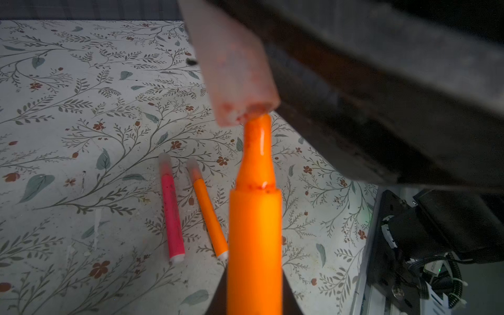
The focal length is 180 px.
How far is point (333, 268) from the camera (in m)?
0.239
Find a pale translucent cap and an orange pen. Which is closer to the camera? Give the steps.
Pale translucent cap: at (193, 167), depth: about 25.2 cm
Orange pen: at (219, 243), depth: about 20.3 cm
Depths: 20.3 < 25.2
Closer: orange pen
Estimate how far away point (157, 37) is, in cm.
45.2
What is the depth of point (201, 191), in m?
0.232
